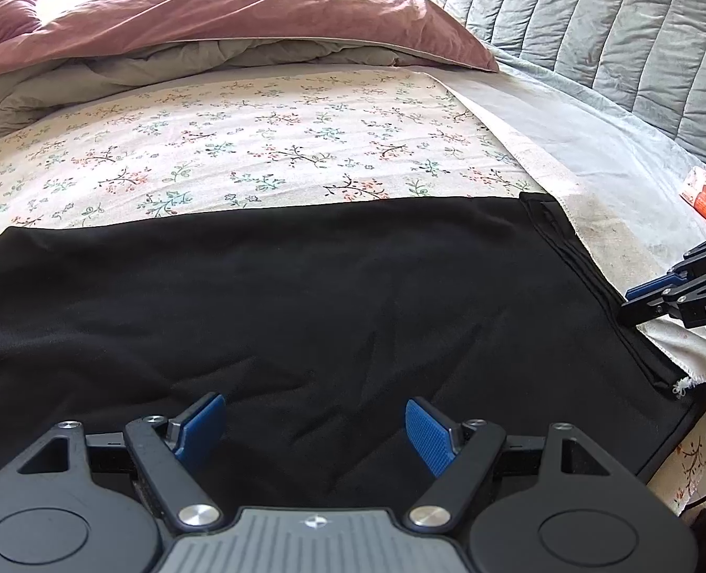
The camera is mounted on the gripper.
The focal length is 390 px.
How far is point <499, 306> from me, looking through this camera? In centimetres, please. 23.8
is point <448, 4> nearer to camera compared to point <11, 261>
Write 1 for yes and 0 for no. 0
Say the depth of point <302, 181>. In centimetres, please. 32.7
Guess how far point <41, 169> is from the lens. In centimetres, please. 33.3
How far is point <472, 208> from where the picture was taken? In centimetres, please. 31.2
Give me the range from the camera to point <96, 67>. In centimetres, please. 50.1
